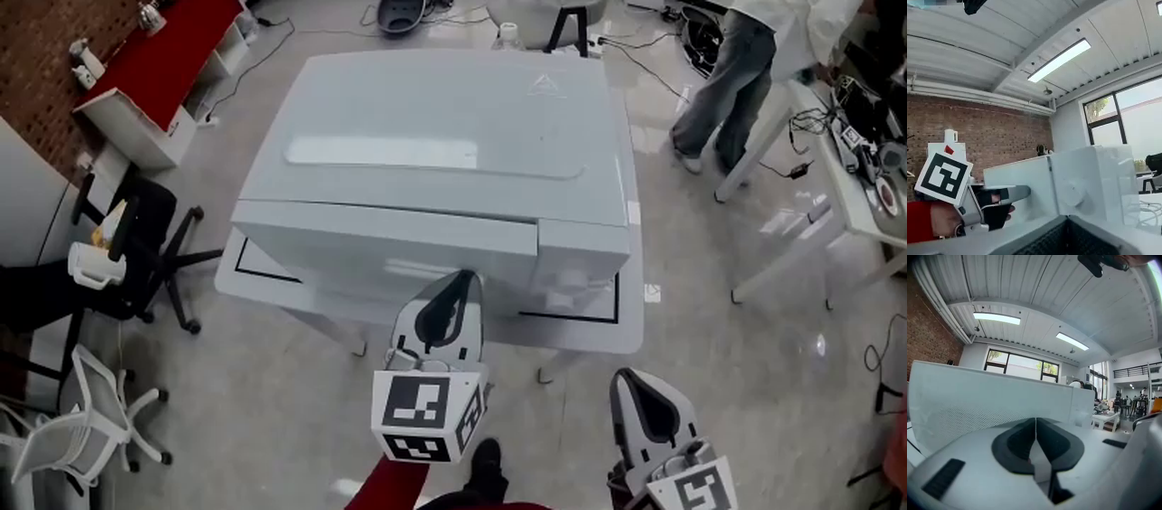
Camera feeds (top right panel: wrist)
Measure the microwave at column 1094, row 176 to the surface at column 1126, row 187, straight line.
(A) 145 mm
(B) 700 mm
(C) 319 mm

A

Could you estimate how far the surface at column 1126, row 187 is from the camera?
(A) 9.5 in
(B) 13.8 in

A

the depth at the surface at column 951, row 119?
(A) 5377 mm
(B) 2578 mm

B

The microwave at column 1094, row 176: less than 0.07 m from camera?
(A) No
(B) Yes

A

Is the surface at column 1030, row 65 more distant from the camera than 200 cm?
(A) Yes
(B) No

A

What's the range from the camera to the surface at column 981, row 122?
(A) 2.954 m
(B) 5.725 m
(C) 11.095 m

A

